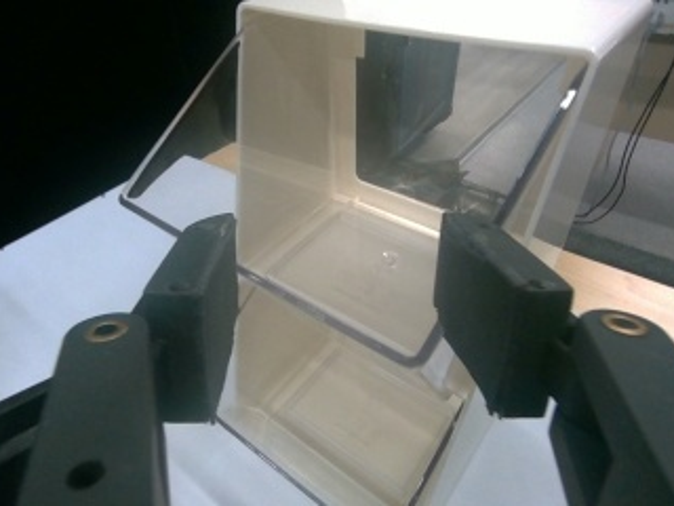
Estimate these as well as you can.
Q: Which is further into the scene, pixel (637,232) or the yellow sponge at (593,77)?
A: Not in view.
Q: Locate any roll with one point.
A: Not found.
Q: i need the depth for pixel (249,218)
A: About 22.6 cm.
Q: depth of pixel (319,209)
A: About 27.6 cm.
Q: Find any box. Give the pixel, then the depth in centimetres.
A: (386,190), 27.6 cm
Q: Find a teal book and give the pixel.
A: Teal book not visible.
